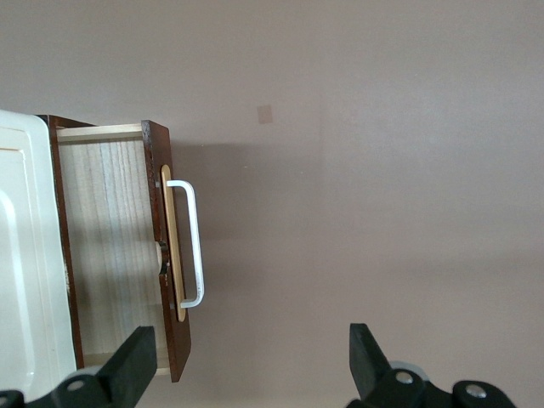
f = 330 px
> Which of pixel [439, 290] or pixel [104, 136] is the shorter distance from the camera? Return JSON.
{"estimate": "pixel [104, 136]"}
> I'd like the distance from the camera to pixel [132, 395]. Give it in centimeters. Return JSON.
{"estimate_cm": 12.2}
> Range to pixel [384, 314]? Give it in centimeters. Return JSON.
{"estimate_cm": 59.1}
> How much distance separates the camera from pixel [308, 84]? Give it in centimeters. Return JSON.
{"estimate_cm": 53.4}
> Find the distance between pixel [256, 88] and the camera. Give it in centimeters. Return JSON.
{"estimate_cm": 53.6}
